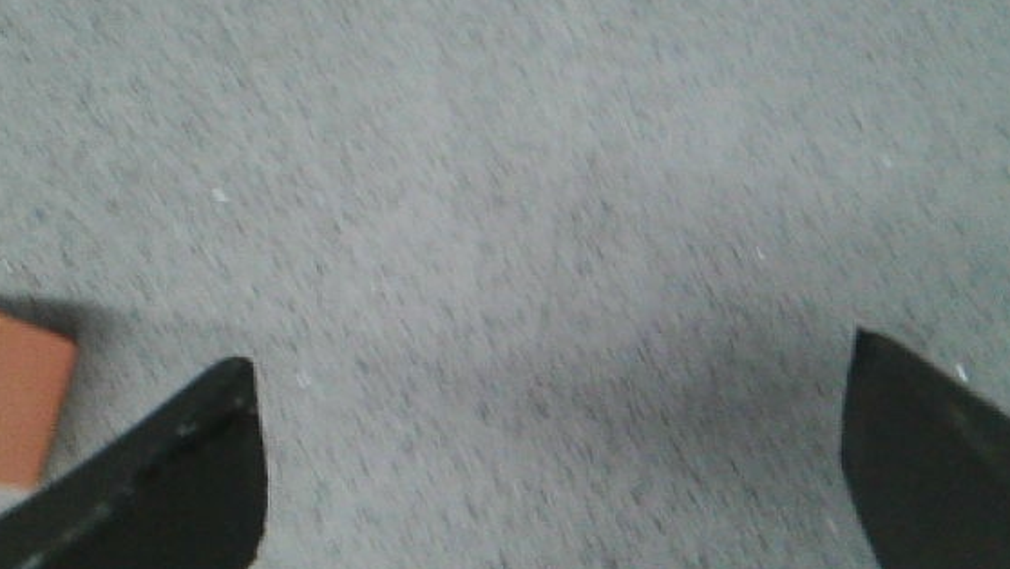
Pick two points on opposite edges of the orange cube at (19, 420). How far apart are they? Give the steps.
Real size ≈ 6.5 cm
Edge pixels: (19, 321), (19, 486)
Apparent size = 486 - 321 = 165 px
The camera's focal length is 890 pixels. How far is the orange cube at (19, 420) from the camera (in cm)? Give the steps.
Depth = focal length × real size / apparent size = 890 × 6.5 / 165 = 35.1 cm
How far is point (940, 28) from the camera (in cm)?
45.6
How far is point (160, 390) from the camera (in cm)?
36.8
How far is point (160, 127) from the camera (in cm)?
41.4
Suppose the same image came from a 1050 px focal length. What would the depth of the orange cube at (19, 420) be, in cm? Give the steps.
Depth = focal length × real size / apparent size = 1050 × 6.5 / 165 = 41.4 cm
